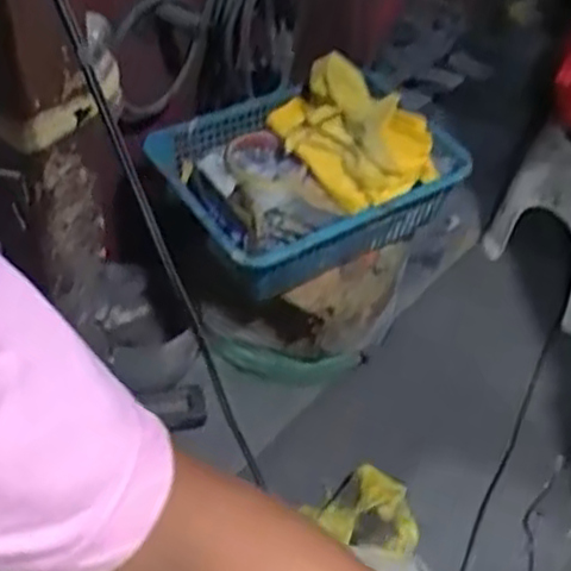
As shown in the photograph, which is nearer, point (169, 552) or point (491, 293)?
point (169, 552)

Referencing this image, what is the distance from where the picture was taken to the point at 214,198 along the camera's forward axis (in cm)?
87.6

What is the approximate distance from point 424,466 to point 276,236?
0.321 metres

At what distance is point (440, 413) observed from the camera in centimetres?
100.7

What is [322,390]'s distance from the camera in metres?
1.032

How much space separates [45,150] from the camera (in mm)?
501

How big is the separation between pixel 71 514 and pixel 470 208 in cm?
111.7

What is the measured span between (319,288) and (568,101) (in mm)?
382

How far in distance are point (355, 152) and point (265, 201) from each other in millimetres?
113

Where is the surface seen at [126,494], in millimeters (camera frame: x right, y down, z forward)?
(-58, 76, 309)

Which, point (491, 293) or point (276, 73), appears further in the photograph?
point (491, 293)

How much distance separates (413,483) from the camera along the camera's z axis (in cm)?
96.0

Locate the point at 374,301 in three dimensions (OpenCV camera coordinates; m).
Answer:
(0.105, 0.019, 0.996)

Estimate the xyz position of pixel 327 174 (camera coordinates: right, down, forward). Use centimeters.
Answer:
(4.7, -12.4, 93.7)

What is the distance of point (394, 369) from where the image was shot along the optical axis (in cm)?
105.4

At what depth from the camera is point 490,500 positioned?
93.7 centimetres

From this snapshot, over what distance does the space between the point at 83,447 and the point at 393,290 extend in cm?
76.7

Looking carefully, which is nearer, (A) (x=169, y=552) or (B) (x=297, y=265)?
(A) (x=169, y=552)

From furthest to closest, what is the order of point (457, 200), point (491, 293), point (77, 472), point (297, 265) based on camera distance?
point (457, 200), point (491, 293), point (297, 265), point (77, 472)

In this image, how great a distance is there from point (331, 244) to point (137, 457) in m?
0.579

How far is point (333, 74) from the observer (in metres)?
1.010

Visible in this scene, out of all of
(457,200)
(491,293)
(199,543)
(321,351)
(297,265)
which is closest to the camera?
(199,543)

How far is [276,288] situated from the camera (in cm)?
85.5
